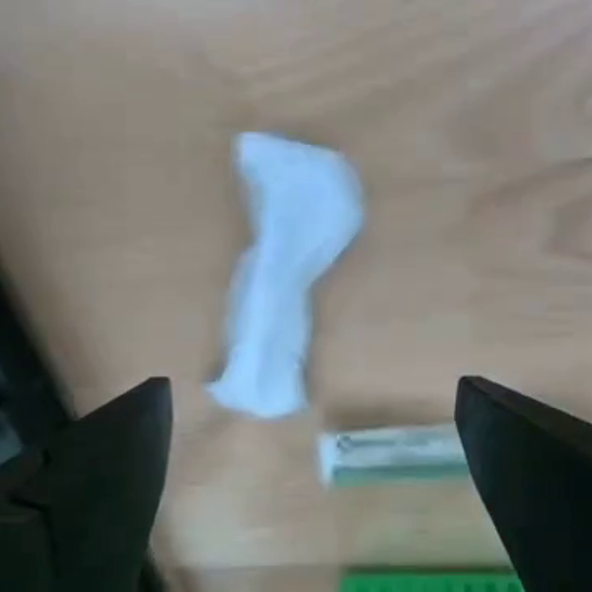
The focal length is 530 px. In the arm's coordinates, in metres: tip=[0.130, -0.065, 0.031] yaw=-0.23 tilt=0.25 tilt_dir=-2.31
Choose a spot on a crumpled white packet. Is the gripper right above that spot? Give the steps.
Crumpled white packet: at (283, 270)
Spot straight below the gripper: (318, 302)
Gap right in the image ~ -0.009 m
Gap up in the image ~ 0.011 m
Image right, in the arm's axes = (cos(yaw), sin(yaw)) = (cos(-0.23), sin(-0.23)) = (0.974, -0.228)
Image up, in the arm's axes = (-sin(yaw), cos(yaw)) = (0.228, 0.974)
Move = gap right * image right + gap up * image up = -0.009 * (0.974, -0.228) + 0.011 * (0.228, 0.974) = (-0.006, 0.013) m
Goal = tip + move = (0.130, -0.065) + (-0.006, 0.013) = (0.124, -0.052) m
Distance to move = sqrt((-0.006)**2 + 0.013**2) = 0.014 m
Lined up (within 0.02 m)? 0.014 < 0.02, so yes
